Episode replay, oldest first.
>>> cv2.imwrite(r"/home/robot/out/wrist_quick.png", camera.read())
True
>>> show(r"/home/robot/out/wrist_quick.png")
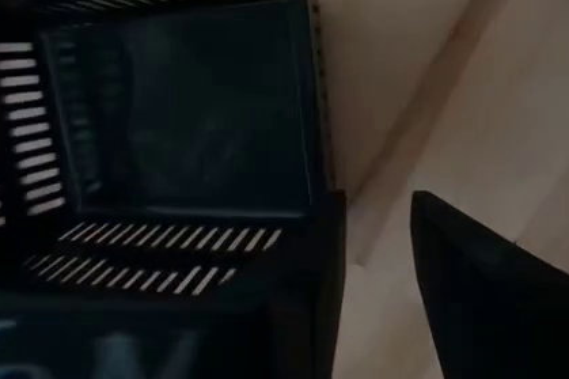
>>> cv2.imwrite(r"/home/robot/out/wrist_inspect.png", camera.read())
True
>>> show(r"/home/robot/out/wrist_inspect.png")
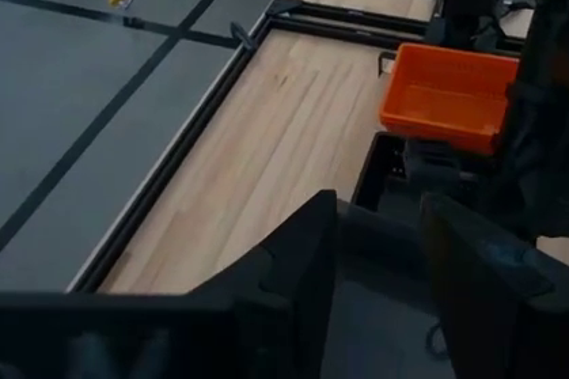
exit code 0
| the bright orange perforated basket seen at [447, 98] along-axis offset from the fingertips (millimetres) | 409 |
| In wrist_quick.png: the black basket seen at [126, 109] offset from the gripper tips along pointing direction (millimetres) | 78 |
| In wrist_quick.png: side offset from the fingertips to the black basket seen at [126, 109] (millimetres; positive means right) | -101 |
